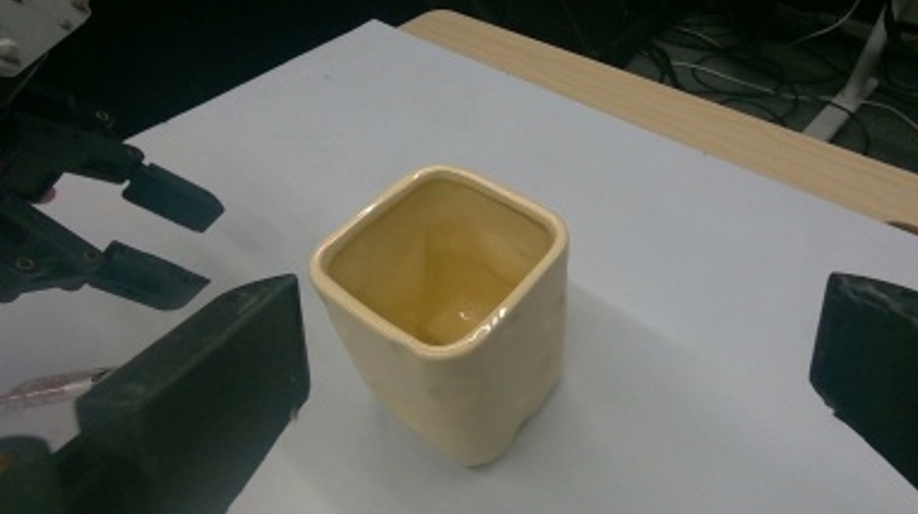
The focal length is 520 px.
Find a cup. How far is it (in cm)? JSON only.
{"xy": [440, 270], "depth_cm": 27.0}
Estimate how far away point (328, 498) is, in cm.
24.6
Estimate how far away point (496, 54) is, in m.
0.561
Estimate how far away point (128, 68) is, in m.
0.668
